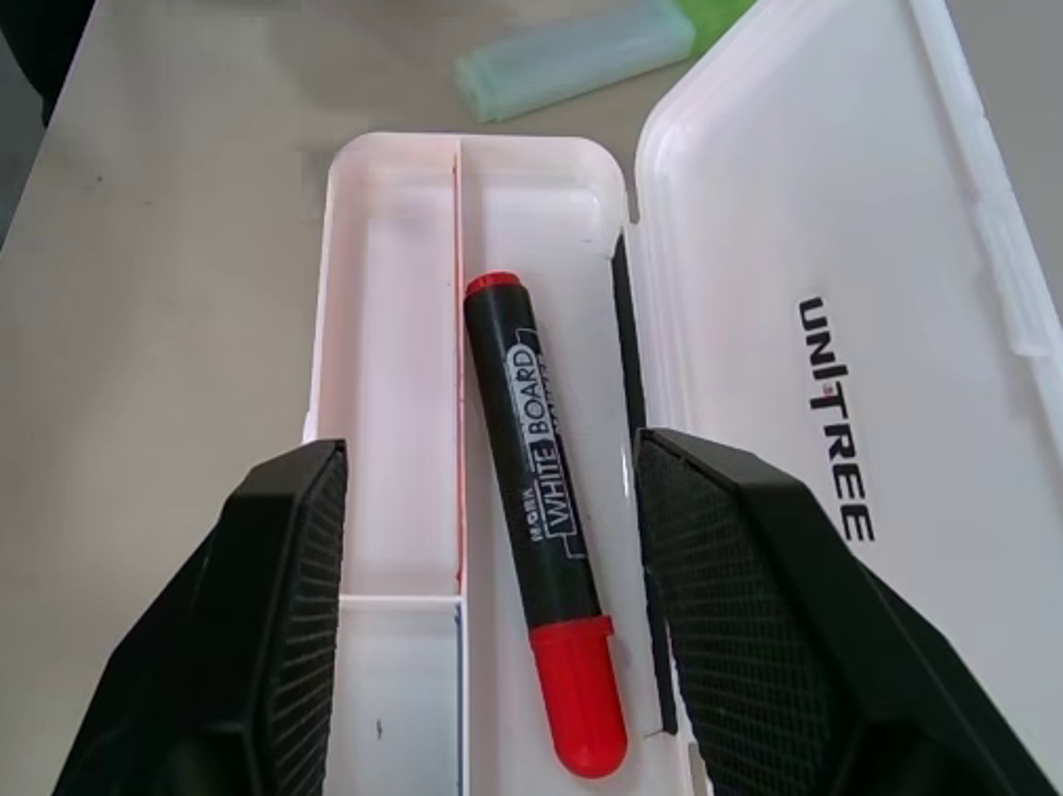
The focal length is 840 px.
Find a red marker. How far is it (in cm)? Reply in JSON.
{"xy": [569, 628], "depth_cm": 18.9}
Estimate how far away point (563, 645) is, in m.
0.19
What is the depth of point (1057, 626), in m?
0.12
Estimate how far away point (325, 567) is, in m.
0.09
